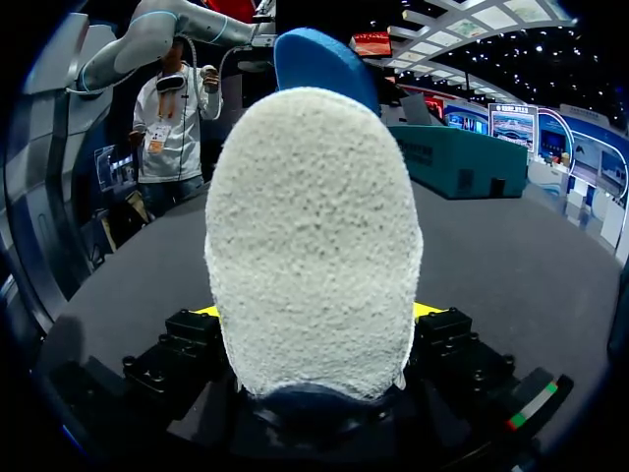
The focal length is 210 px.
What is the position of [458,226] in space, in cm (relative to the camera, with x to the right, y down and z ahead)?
(19.9, 0.1, 25.0)

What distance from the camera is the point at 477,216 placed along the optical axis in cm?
27.4

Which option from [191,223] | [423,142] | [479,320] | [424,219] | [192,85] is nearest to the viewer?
[479,320]

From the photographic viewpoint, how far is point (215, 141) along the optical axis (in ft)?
7.297

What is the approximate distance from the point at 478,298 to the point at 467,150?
0.998 ft

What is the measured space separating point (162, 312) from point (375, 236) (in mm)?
189

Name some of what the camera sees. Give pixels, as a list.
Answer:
- insole (324,63)

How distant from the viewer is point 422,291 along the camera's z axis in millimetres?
153

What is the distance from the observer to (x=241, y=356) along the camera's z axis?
53mm

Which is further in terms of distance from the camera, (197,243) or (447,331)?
(197,243)

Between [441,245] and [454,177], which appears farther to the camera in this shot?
[454,177]

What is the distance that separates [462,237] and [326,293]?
9.89 inches

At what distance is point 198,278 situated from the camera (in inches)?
7.09

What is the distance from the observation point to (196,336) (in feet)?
0.198

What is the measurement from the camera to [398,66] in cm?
473.9

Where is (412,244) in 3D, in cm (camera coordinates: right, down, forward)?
(2.6, 0.5, 5.4)

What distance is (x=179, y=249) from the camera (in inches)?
9.21

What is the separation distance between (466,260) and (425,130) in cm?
34.3
